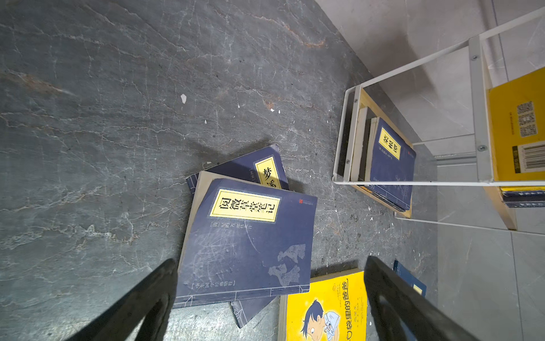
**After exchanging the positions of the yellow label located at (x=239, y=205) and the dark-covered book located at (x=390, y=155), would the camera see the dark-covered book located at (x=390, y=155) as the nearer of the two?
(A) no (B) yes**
B

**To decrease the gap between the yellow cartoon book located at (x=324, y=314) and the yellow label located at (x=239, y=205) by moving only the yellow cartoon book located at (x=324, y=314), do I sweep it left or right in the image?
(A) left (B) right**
A

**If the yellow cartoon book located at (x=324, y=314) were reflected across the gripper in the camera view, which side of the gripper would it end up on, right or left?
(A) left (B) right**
A

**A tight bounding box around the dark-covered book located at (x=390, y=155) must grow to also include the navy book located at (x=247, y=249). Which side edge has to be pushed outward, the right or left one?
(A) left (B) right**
A

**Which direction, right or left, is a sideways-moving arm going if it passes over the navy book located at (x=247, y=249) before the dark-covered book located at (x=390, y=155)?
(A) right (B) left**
A

